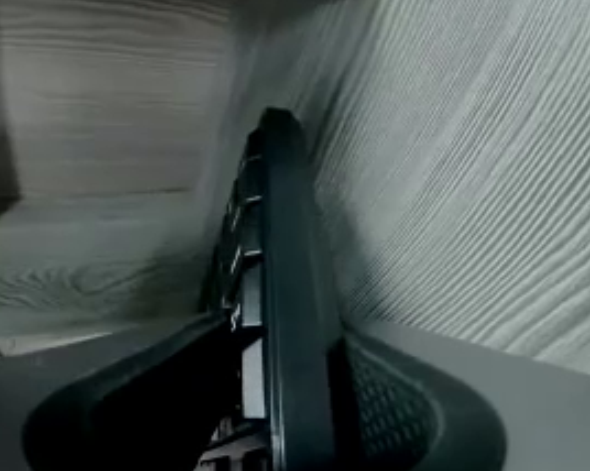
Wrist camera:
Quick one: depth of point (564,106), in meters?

Roughly 0.069 m.

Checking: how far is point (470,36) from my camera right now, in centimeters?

8.4 cm, roughly.

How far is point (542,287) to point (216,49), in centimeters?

The distance is about 26.0 cm.

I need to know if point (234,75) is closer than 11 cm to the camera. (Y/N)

N

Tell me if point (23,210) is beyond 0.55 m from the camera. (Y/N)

N

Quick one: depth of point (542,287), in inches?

About 3.3 in from the camera.

